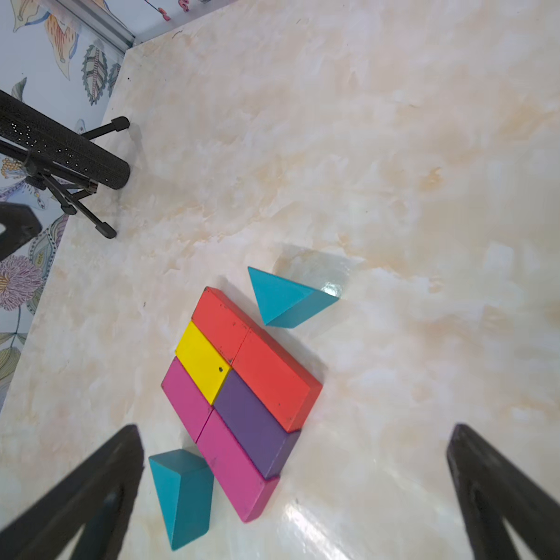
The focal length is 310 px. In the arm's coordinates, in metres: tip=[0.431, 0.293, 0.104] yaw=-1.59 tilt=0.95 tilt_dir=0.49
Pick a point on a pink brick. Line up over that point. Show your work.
Pink brick: pixel (191, 405)
Where the gripper would land: (392, 421)
Offset right in the image ≈ -0.145 m
Offset up in the image ≈ 0.002 m
Image right, in the arm's axes = (cos(yaw), sin(yaw)) = (cos(-1.59), sin(-1.59)) = (-0.019, -1.000)
Image up, in the arm's axes = (-sin(yaw), cos(yaw)) = (1.000, -0.019)
Move = offset right × image right + offset up × image up = -0.145 × (-0.019, -1.000) + 0.002 × (1.000, -0.019) = (0.005, 0.145) m
Target = tip + move = (0.431, 0.293) + (0.005, 0.145) = (0.436, 0.438) m
Distance to move = √(0.005² + 0.145²) = 0.145 m
Lined up before the move (within 0.02 m)? 0.145 ≥ 0.02, so no
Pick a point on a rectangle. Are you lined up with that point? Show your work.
Rectangle: pixel (265, 442)
Where the gripper would land: (392, 421)
Offset right in the image ≈ -0.073 m
Offset up in the image ≈ -0.013 m
Image right, in the arm's axes = (cos(yaw), sin(yaw)) = (cos(-1.59), sin(-1.59)) = (-0.019, -1.000)
Image up, in the arm's axes = (-sin(yaw), cos(yaw)) = (1.000, -0.019)
Move = offset right × image right + offset up × image up = -0.073 × (-0.019, -1.000) + (-0.013) × (1.000, -0.019) = (-0.012, 0.073) m
Target = tip + move = (0.431, 0.293) + (-0.012, 0.073) = (0.419, 0.366) m
Distance to move = √((-0.012)² + 0.073²) = 0.074 m
Lined up (within 0.02 m)? 0.074 ≥ 0.02, so no
